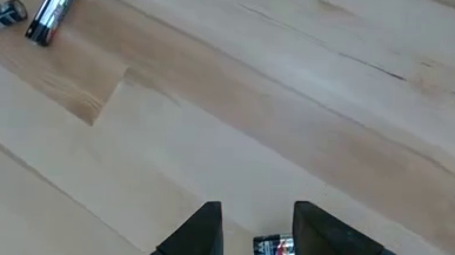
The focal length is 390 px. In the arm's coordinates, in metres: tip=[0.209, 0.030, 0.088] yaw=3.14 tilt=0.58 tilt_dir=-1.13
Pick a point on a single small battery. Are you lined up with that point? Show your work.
Single small battery: at (273, 248)
Where the gripper would land: (289, 219)
Error right in the picture ≈ -0.007 m
Error up in the picture ≈ -0.014 m
Picture right, in the arm's axes = (cos(yaw), sin(yaw)) = (cos(3.14), sin(3.14)) = (-1.000, 0.002)
Picture up, in the arm's axes = (-sin(yaw), cos(yaw)) = (-0.002, -1.000)
Move = error right × picture right + error up × picture up = -0.007 × (-1.000, 0.002) + (-0.014) × (-0.002, -1.000) = (0.007, 0.014) m
Target = tip + move = (0.209, 0.030) + (0.007, 0.014) = (0.216, 0.044) m
Distance to move = √(0.007² + 0.014²) = 0.016 m
Lined up (within 0.02 m)? 0.016 < 0.02, so yes
